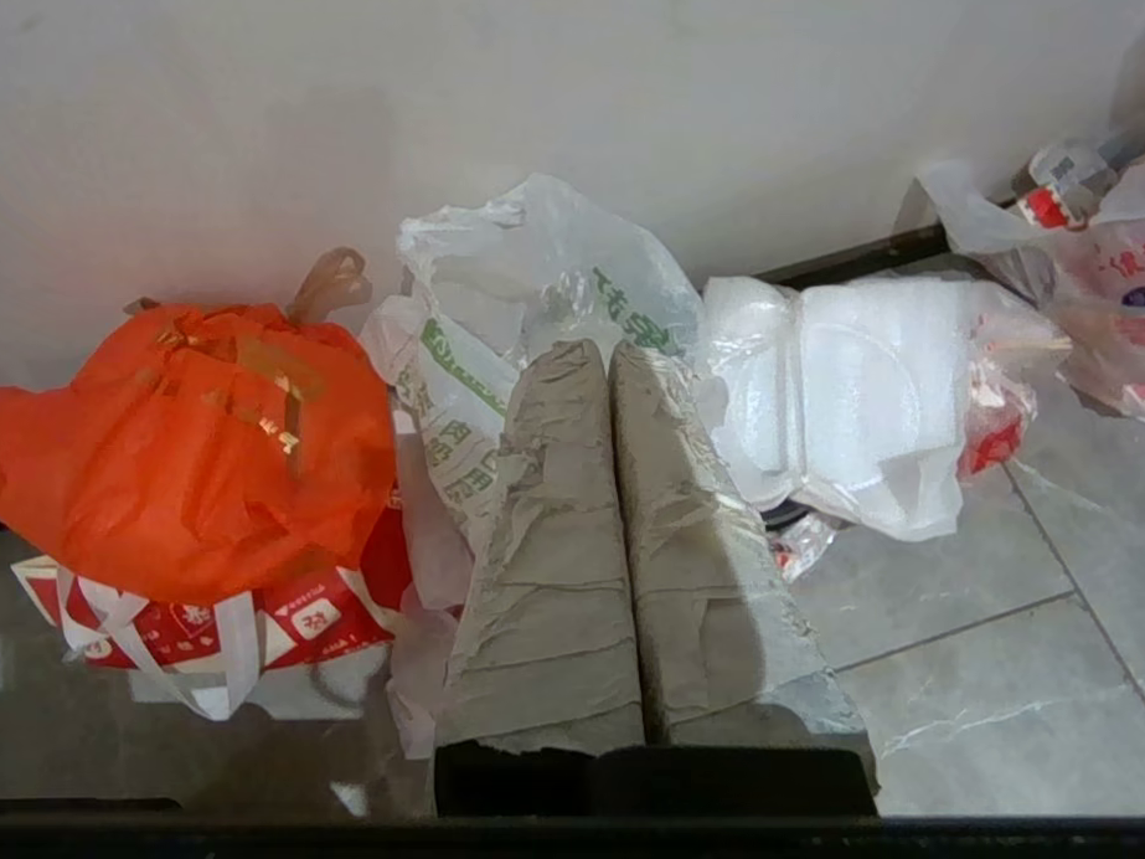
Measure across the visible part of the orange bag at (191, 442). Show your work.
True size ~ 19.9 cm
Edge pixels: (157, 304), (229, 594)
Apparent size = sqrt((229 - 157)**2 + (594 - 304)**2) = 299 px
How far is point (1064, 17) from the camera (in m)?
0.601
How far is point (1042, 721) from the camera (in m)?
0.655
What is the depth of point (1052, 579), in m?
0.705
